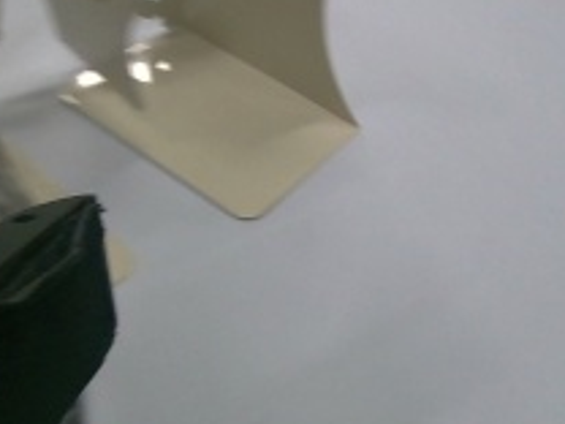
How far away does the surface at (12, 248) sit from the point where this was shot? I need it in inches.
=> 3.1in
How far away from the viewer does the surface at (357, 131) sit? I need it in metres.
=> 0.315m
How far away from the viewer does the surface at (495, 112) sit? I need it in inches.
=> 12.9in
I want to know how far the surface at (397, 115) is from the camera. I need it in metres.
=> 0.325m
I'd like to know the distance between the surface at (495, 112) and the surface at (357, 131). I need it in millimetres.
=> 84mm
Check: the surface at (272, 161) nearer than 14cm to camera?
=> no
